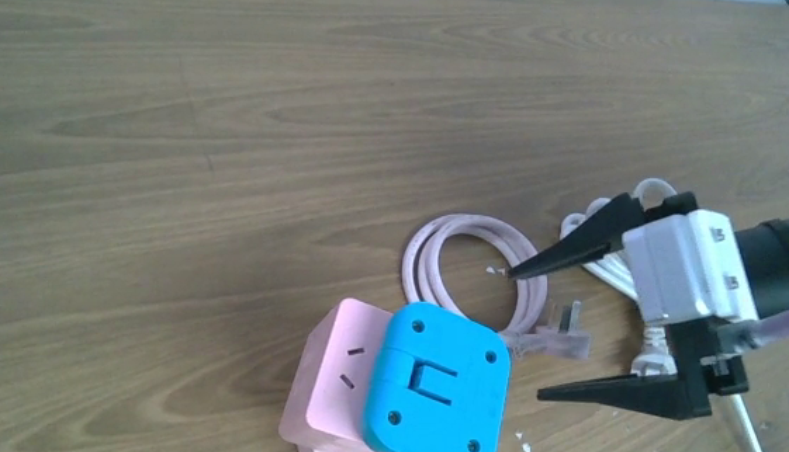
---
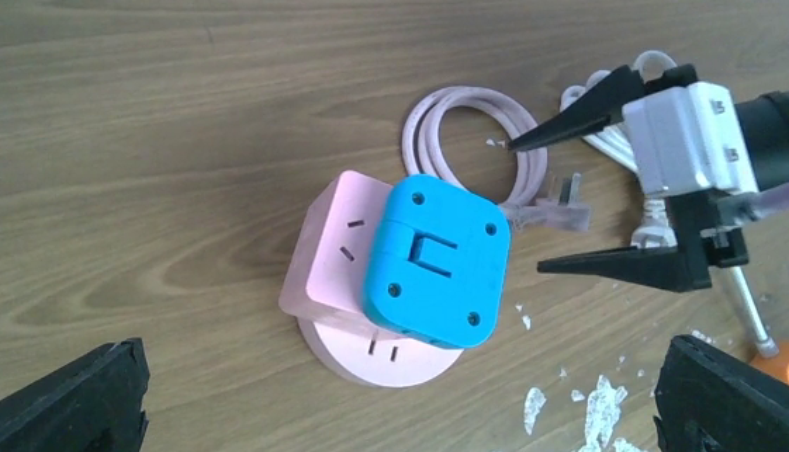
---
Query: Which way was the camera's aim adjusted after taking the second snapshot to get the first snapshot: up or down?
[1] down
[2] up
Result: [2] up
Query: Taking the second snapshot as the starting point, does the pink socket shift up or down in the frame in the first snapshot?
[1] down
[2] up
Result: [1] down
